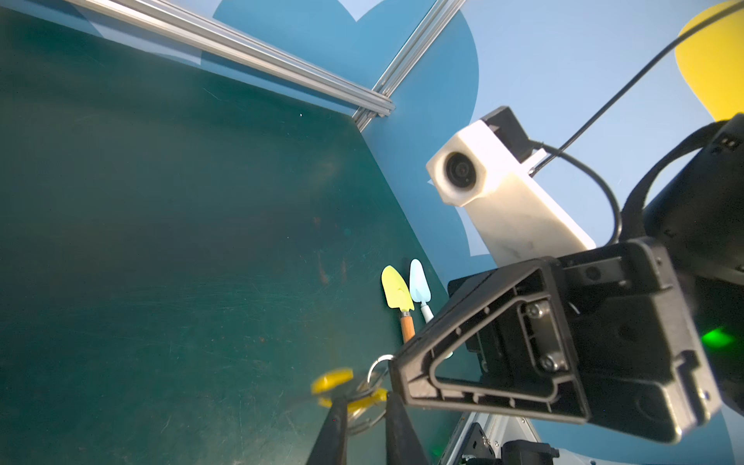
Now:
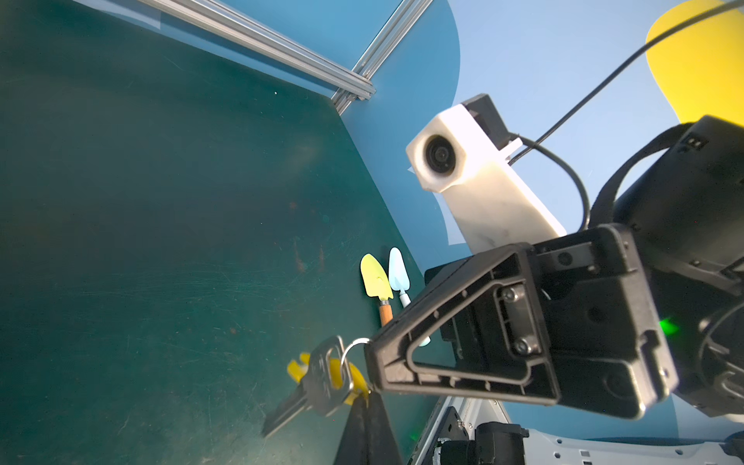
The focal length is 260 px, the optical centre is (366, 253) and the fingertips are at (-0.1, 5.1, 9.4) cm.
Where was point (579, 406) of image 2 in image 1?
[611, 426]
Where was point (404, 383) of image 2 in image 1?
[428, 398]
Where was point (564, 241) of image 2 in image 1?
[591, 255]
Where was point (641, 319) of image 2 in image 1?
[677, 339]
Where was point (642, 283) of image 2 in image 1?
[678, 300]
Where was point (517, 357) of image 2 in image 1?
[543, 373]
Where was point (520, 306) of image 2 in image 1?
[545, 322]
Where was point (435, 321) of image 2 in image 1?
[457, 338]
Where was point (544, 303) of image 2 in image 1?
[572, 319]
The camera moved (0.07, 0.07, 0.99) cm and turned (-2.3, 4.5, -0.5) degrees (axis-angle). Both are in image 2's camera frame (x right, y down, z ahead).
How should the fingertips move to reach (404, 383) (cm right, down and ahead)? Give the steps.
Match in image 1: (428, 398)
Lens distortion: small
Without the rotation = (428, 398) rotated by (2.3, -4.5, 0.5) degrees = (405, 383)
Disparity in x = 405 - 404 = 1 px, too small to triangulate
Depth by eye ≈ 10.0 cm
Right of the camera ≈ 1.5 cm
Down from the camera ≈ 4.6 cm
From the fingertips = (right, down, depth) - fingertips = (1.5, 4.6, 10.0) - (-0.1, 5.1, 9.4) = (1.6, -0.5, 0.6) cm
Between the fingers? maybe
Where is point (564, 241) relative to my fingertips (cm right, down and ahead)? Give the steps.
Match in image 1: (591, 255)
Lens distortion: small
Without the rotation = (591, 255) rotated by (2.3, -4.5, 0.5) degrees = (558, 247)
Disparity in x = 558 - 564 = -6 px, too small to triangulate
Depth by eye ≈ 12.0 cm
Right of the camera = (x - centre x) · depth / focal length = (564 - 366) · 12.0 / 260 = 9.1 cm
Down from the camera = (y - centre y) · depth / focal length = (241 - 253) · 12.0 / 260 = -0.6 cm
From the fingertips = (right, down, depth) - fingertips = (9.1, -0.6, 12.0) - (-0.1, 5.1, 9.4) = (9.2, -5.7, 2.6) cm
Between the fingers? no
